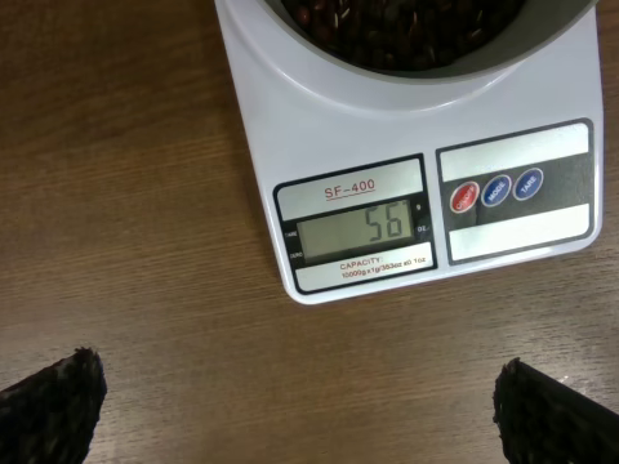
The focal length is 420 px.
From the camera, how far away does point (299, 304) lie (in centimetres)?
22.1

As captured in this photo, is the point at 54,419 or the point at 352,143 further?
the point at 352,143

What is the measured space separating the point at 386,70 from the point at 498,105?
5.1cm

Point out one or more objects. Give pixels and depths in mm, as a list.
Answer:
- flat white scale [262,116]: 180 mm

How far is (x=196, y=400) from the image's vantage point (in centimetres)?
23.2

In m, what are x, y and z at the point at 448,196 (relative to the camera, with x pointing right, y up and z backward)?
(0.063, 0.016, -0.190)

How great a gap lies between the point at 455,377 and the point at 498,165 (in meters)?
0.116

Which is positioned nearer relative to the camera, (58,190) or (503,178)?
(503,178)

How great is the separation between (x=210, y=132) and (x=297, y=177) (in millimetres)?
53

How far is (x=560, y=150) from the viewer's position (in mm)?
184

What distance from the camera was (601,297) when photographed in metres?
0.217

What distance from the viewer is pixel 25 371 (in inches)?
9.10

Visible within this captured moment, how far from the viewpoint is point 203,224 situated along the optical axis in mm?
214

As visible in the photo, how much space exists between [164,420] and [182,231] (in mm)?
110

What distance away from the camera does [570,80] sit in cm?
17.7

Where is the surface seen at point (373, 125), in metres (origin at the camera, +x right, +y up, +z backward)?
(0.028, 0.046, -0.181)

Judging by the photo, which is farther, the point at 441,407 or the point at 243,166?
the point at 441,407

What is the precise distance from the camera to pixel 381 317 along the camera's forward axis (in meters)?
0.221
